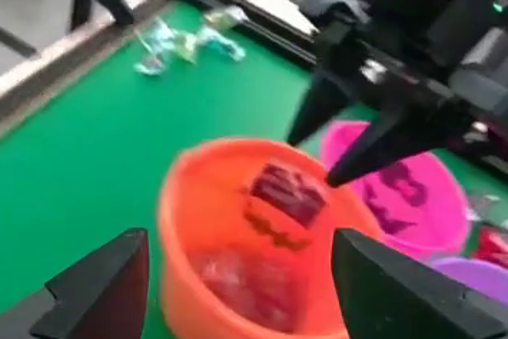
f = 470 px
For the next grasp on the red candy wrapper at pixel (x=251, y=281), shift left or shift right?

Right.

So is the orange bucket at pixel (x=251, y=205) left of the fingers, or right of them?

Right.

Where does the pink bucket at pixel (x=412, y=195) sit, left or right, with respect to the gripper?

Right.

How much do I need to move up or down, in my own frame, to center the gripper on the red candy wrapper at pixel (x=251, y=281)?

Down by 0.178 metres.

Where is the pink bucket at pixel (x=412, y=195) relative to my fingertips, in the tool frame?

Right by 0.207 metres, down by 0.133 metres and forward by 0.351 metres.

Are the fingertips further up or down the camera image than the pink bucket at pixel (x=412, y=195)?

Down.

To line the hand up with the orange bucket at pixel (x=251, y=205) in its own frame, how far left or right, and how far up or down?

Right by 0.030 metres and down by 0.114 metres.

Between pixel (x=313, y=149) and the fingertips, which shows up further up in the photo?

Pixel (x=313, y=149).

